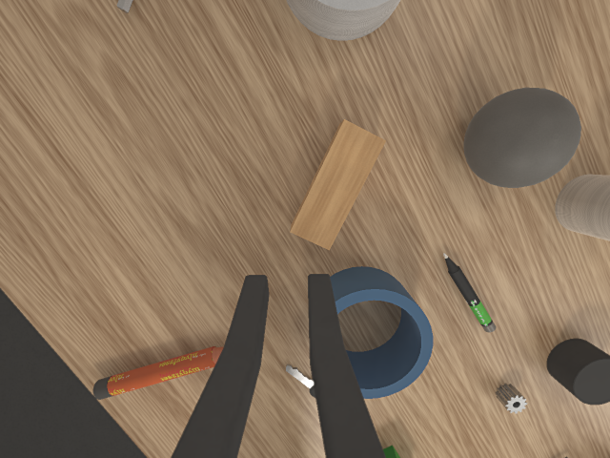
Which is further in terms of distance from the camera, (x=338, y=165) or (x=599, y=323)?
(x=599, y=323)

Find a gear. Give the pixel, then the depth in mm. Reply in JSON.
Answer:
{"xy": [511, 398], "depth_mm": 281}

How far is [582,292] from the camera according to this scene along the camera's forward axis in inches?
10.88

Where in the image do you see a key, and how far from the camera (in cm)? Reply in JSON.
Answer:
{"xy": [301, 378], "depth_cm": 29.0}

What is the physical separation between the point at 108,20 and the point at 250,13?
104 millimetres

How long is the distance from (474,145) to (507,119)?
24 millimetres

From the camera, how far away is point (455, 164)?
250 mm

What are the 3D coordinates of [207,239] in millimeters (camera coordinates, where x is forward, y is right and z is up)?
(261, -84, -9)

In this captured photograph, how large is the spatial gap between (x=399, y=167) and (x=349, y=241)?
0.244 feet

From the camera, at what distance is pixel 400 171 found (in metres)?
0.25

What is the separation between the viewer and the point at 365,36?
0.748 ft

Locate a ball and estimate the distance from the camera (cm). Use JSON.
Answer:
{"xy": [522, 137], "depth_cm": 18.5}

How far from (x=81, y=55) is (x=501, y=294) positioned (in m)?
0.40

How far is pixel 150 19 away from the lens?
0.22 meters

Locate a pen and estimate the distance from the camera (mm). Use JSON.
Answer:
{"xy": [470, 295], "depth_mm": 264}

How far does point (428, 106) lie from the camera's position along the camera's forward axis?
24.0 centimetres

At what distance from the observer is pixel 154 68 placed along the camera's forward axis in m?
0.23

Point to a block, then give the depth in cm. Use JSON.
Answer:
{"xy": [336, 184], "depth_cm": 22.6}

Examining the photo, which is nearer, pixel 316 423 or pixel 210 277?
pixel 210 277

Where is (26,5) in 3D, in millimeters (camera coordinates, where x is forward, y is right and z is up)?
(221, -202, 162)

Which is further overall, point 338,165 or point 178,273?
point 178,273

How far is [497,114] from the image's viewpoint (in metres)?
0.20

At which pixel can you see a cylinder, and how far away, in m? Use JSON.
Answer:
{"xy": [581, 370], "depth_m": 0.259}
